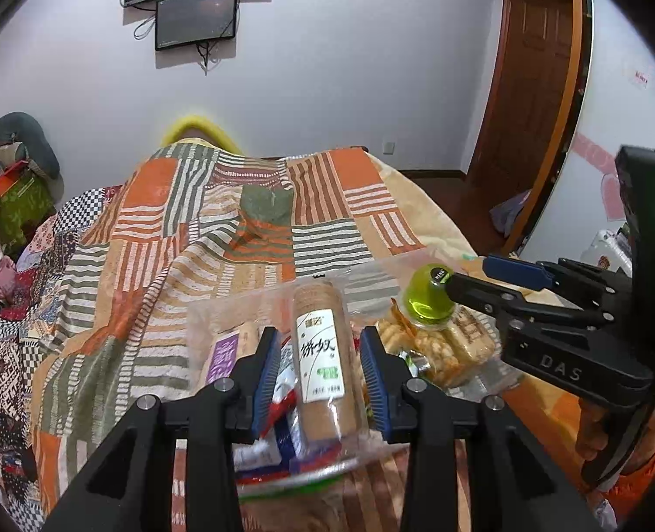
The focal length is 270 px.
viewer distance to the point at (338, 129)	148.4 cm
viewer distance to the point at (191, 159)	59.0 cm
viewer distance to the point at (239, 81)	107.5 cm
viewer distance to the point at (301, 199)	55.6 cm
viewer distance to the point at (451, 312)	21.1 cm
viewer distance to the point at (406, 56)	124.4 cm
